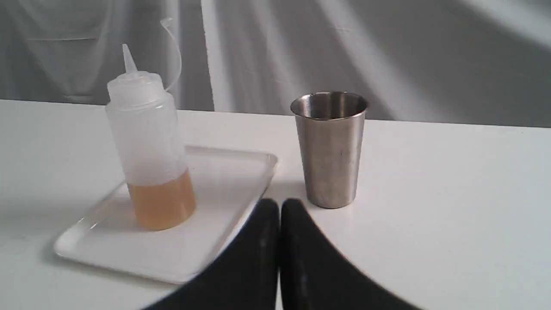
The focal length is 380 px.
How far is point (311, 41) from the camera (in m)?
1.228
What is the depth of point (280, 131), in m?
0.689
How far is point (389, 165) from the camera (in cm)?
56.0
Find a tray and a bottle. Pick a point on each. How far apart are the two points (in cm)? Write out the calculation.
Tray: pixel (165, 255), depth ≈ 40.8 cm
Bottle: pixel (140, 109), depth ≈ 39.1 cm
Gap across the image ≈ 15.4 cm
Depth gap = 40.8 - 39.1 = 1.7 cm
Total distance = sqrt(gap across the image^2 + depth gap^2) = sqrt(15.4^2 + 1.7^2) = 15.5 cm
